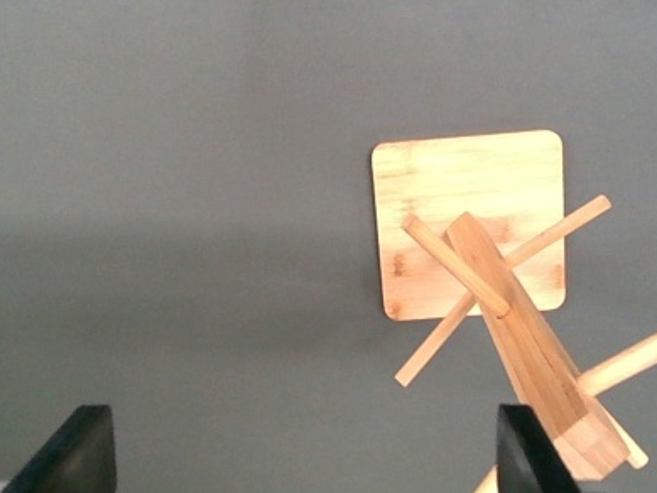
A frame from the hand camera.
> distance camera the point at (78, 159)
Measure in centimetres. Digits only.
58.2
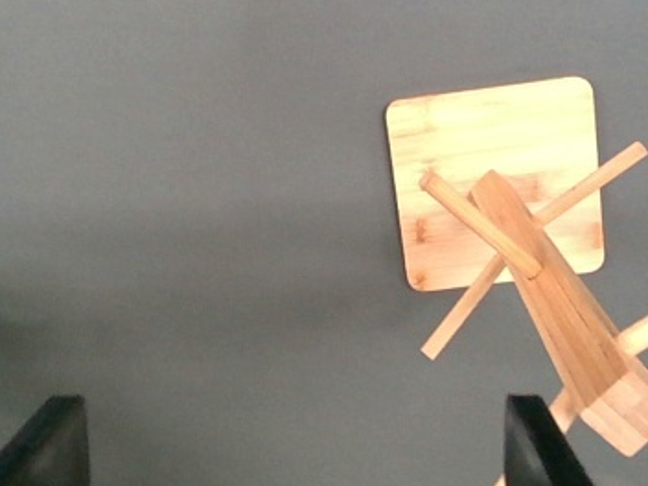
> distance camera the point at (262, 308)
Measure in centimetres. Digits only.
62.6
